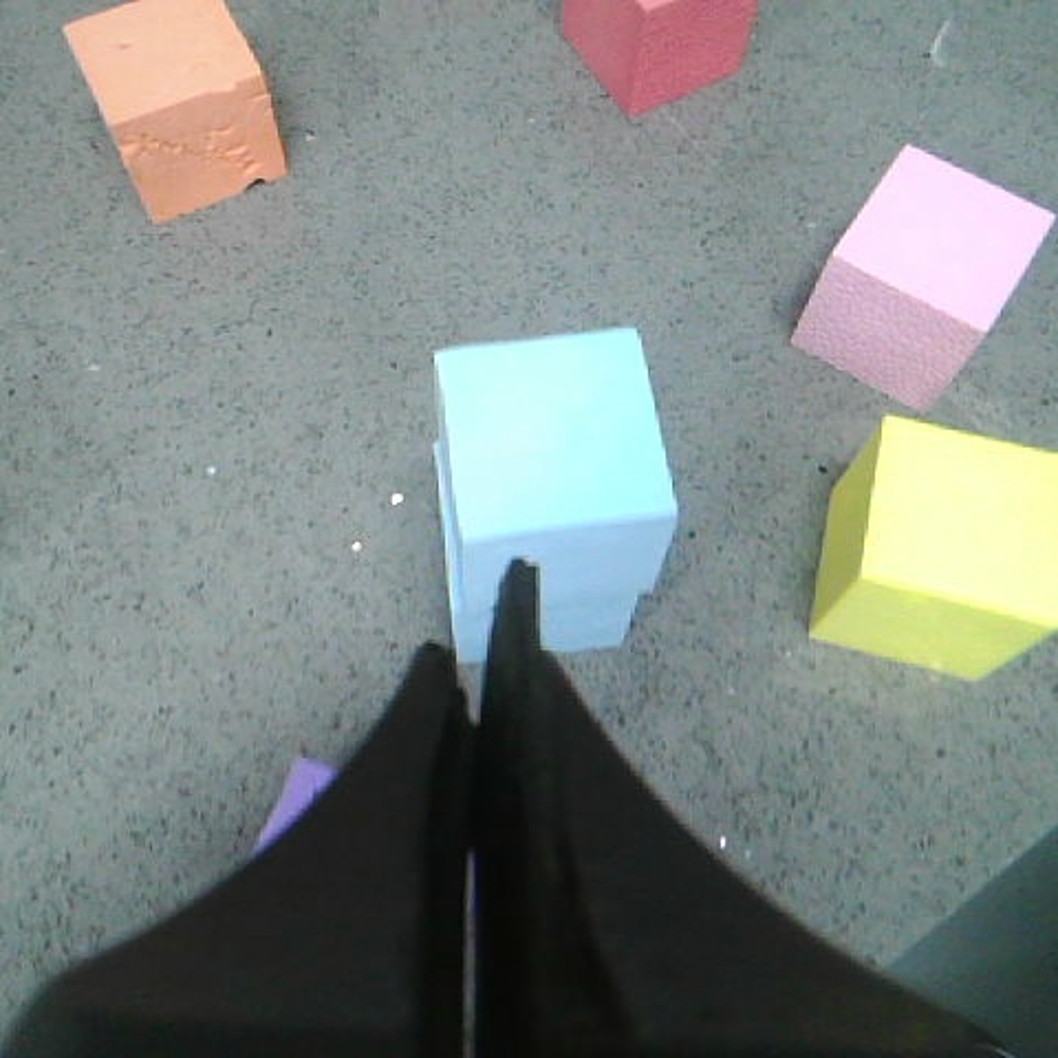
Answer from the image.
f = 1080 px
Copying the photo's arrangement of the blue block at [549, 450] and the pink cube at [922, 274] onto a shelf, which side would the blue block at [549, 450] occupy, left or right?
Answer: left
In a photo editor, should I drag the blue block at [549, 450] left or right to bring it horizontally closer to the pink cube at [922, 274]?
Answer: right
